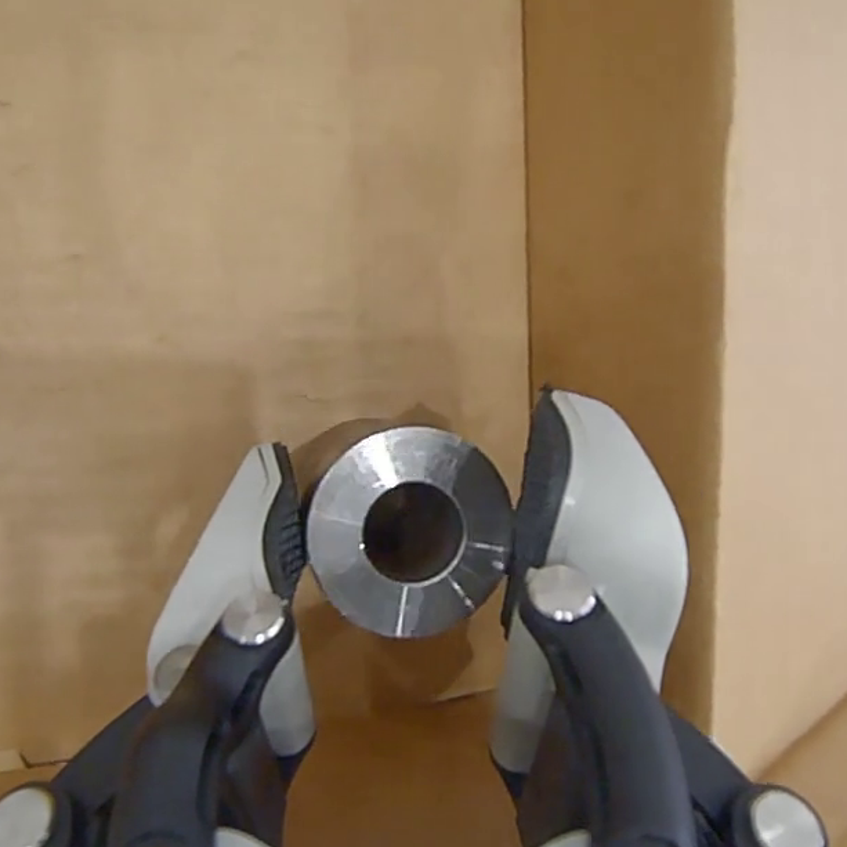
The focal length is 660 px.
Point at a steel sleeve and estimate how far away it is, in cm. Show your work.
Pixel: (347, 518)
Edges: (408, 427), (408, 639)
Size in the image = 639 - 427 = 212 px
True size ~ 3.7 cm
Distance = focal length * true size / size in the image = 660 * 3.7 / 212 = 11.5 cm
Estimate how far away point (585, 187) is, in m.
0.145
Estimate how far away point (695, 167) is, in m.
0.115
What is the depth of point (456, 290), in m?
0.167
